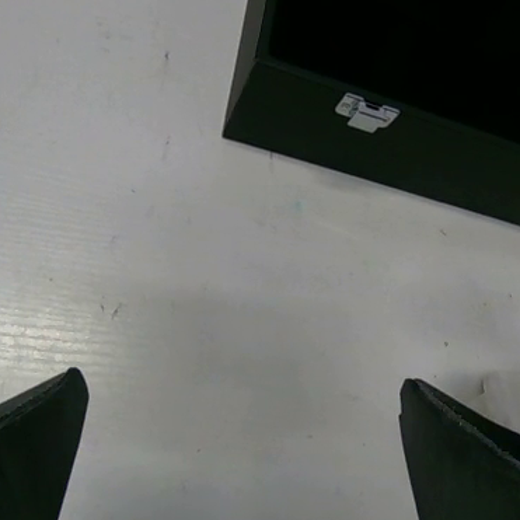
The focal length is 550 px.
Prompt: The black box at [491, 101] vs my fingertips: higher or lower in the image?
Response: In the image, the black box at [491, 101] appears higher than the fingertips.

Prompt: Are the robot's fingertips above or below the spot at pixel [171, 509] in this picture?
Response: The robot's fingertips appear above the spot at pixel [171, 509] in the picture.

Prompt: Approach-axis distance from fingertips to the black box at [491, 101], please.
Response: The black box at [491, 101]: 9.8 inches.

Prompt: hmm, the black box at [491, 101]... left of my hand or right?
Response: Right, I think.

